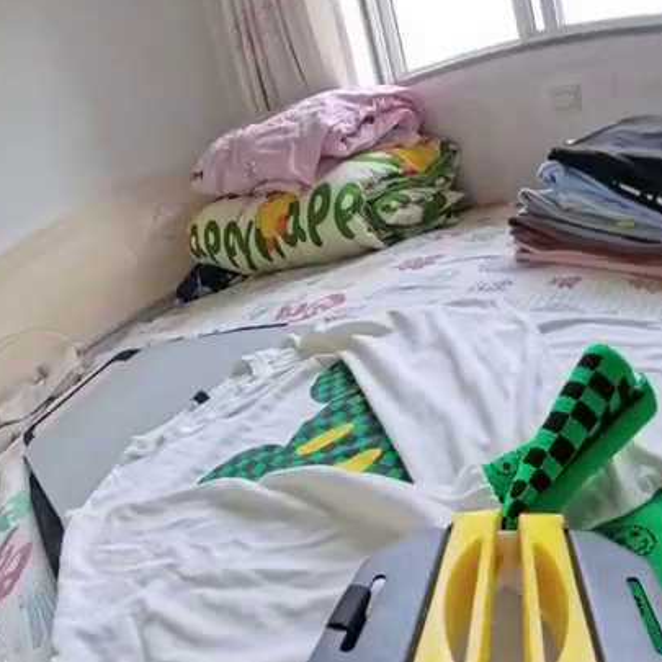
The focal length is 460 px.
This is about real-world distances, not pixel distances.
Operator: Tell me how far it is between pixel x=553, y=265 and pixel x=187, y=607. No need to be exact.
Robot: 0.99 metres
Operator: Which is the more faraway one, pixel x=200, y=178 or pixel x=221, y=554?
Robot: Pixel x=200, y=178
Operator: Work out how far pixel x=357, y=442 is from pixel x=607, y=151. No need to be exact.
Robot: 0.83 metres
Operator: In this picture, how far from the camera is pixel x=607, y=151? No need to be exact.
Robot: 0.88 metres
Operator: Who's farther from the camera here, pixel x=357, y=442 or pixel x=187, y=607?
Robot: Pixel x=357, y=442
Operator: which one closer to camera, pixel x=553, y=265 or pixel x=380, y=355?
Robot: Pixel x=380, y=355
